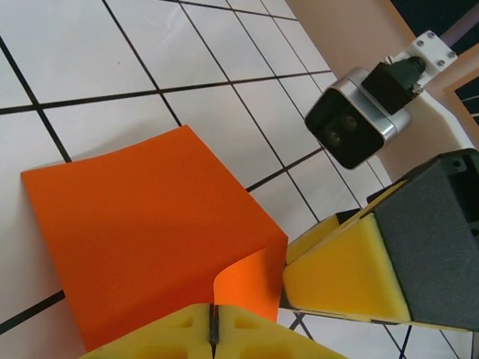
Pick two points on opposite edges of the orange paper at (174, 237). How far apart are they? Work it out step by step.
True span: about 10.6 cm
Opposite edges: (57, 271), (265, 212)
Span in the image = sqrt((265 - 57)^2 + (271 - 212)^2) = 216 px
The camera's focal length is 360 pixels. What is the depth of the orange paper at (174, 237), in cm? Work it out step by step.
Depth = focal length * true span / span in the image = 360 * 10.6 / 216 = 17.7 cm
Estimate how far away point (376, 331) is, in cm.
32.0
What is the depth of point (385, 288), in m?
0.115
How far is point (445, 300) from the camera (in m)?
0.114
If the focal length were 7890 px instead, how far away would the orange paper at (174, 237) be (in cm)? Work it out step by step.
Depth = focal length * true span / span in the image = 7890 * 10.6 / 216 = 387.2 cm
